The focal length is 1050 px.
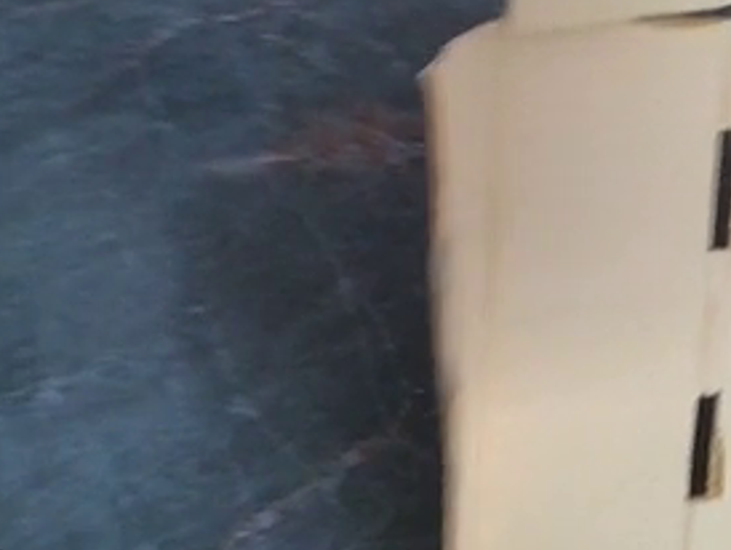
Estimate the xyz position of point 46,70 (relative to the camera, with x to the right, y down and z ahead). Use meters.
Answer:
(-0.046, -0.030, 0.155)

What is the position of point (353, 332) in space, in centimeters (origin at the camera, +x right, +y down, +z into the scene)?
(-0.2, 0.9, 17.0)

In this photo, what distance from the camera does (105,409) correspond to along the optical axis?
0.510ft

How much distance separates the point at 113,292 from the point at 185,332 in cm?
1.2

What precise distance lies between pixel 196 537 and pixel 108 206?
0.165ft

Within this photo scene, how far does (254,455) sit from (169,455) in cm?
1.3

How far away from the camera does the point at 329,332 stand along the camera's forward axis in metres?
0.169

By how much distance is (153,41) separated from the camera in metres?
0.161

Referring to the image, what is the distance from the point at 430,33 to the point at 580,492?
8.3 cm

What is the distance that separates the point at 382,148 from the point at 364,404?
42 mm

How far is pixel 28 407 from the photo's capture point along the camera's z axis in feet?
0.498

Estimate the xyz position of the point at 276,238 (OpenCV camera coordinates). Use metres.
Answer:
(-0.014, -0.006, 0.166)

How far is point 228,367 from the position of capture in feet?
0.532

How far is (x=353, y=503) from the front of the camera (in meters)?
0.168

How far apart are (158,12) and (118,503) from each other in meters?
0.073

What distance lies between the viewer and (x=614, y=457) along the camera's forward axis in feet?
0.590

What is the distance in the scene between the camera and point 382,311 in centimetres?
17.2

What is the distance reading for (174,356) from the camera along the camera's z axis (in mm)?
159
